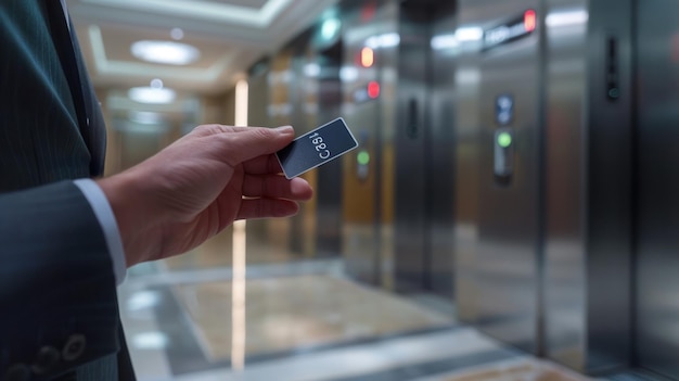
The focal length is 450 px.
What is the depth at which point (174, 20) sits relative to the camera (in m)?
5.72

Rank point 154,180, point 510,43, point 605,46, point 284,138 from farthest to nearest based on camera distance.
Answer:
point 510,43
point 605,46
point 284,138
point 154,180

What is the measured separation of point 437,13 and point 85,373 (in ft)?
13.1

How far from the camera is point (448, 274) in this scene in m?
3.82

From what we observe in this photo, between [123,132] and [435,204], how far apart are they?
9.01 meters

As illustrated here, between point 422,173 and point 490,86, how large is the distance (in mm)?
1310

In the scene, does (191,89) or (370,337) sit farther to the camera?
(191,89)

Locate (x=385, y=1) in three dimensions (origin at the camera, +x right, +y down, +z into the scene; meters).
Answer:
(0.42, -1.73, 4.15)

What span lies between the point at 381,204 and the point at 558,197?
2048 millimetres

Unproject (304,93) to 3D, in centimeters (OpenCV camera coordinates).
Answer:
(-48, -131, 615)

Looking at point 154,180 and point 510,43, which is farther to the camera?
point 510,43

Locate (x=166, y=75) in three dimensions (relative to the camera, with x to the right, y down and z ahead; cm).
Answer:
(-360, -240, 942)

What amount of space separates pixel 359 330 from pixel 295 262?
2870 mm

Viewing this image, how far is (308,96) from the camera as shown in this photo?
6.00 meters

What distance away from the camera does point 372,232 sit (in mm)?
4359

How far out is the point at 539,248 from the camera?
2479mm

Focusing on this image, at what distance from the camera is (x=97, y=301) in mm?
449

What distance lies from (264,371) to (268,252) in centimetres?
430

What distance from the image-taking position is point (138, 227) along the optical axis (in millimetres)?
504

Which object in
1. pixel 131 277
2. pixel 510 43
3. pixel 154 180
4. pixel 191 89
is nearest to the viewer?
pixel 154 180

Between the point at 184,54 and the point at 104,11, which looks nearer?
the point at 104,11

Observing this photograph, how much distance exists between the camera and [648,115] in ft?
7.36

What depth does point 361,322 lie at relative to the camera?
3084 millimetres
